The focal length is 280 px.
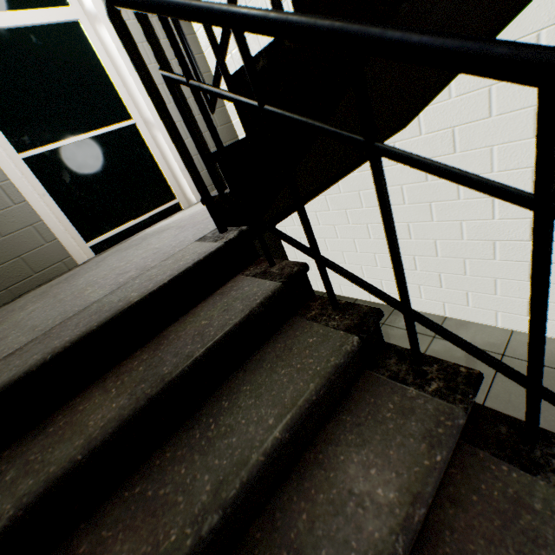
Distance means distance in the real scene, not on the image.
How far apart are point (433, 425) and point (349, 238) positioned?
2.36 m

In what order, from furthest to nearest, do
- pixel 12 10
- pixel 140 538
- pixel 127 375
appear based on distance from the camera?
pixel 12 10 → pixel 127 375 → pixel 140 538

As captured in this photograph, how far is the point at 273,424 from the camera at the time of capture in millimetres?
784

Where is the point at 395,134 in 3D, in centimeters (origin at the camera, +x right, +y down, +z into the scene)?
(80, -97, 189)

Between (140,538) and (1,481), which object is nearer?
(140,538)

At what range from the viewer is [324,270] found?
40.6 inches

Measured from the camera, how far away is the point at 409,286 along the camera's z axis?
9.12ft

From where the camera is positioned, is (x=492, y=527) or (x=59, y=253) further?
(x=59, y=253)

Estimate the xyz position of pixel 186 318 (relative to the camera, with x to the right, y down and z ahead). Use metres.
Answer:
(-0.38, 0.17, 1.15)

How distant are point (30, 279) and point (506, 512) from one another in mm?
3026

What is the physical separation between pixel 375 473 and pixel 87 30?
364 cm

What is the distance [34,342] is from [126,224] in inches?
76.8

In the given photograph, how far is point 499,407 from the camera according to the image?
1.87 metres

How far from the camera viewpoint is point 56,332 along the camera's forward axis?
1066 mm

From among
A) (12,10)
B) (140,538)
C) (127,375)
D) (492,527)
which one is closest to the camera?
(140,538)

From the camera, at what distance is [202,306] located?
3.90ft

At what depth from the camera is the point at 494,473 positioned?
79cm

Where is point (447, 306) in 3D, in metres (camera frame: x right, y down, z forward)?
(1.60, 0.27, 2.61)

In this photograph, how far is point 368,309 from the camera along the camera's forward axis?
104 centimetres

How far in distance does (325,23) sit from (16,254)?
8.74 feet

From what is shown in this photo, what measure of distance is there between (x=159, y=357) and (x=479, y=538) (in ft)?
3.39

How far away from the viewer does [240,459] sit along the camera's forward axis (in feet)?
2.41

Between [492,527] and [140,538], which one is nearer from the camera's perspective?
[140,538]
